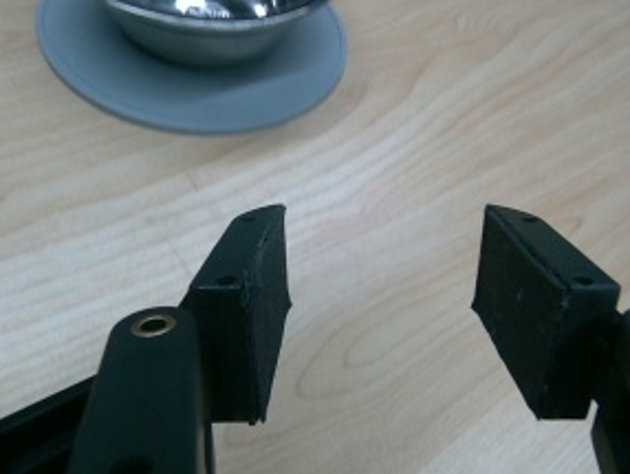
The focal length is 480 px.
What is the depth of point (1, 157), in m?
0.197
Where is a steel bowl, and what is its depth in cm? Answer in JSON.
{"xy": [199, 31], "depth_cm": 21.2}
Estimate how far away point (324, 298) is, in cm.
19.7
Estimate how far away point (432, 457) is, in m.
0.174
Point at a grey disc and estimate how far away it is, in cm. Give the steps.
Location: (247, 98)
Edges: (49, 62), (342, 73)
Apparent span = sqrt((342 - 49)^2 + (73 - 62)^2) = 293 px
Physical span: about 14.4 cm
Distance from the camera = focal length * physical span / apparent span = 480 * 14.4 / 293 = 23.6 cm
